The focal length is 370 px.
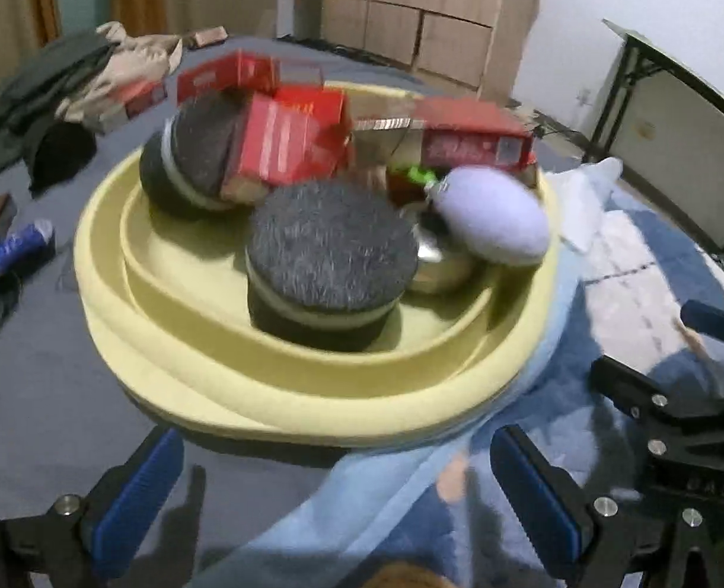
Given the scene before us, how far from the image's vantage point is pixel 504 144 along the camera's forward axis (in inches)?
6.11

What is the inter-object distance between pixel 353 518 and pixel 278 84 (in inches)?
8.42

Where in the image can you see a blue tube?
(13, 248)

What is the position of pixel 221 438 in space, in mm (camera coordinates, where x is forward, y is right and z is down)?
(128, -55, 57)

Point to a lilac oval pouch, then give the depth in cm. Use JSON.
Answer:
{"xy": [496, 216], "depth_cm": 14.0}

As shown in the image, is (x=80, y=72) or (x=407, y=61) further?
(x=407, y=61)

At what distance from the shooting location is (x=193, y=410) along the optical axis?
0.347 feet

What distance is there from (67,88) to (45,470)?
0.408 metres

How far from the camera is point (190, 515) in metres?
0.106

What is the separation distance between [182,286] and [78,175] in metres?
0.193

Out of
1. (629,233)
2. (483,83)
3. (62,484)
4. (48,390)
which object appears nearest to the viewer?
(62,484)

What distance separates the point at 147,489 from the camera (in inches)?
2.81

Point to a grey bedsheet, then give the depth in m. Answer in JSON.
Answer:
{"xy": [31, 408], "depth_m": 0.117}

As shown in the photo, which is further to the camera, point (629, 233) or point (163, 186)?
point (629, 233)

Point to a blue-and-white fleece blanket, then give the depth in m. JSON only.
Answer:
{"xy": [635, 266], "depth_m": 0.216}

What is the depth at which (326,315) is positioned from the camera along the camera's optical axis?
121mm

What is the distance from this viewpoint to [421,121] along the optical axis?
0.477ft

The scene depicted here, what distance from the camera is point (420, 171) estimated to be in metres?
0.160

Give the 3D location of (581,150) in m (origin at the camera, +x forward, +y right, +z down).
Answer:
(1.562, 1.172, -0.775)

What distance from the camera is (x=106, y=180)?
0.172m

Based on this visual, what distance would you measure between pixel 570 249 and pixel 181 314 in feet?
0.720

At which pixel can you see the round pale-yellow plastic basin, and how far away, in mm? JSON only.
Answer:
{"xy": [280, 402], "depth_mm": 107}
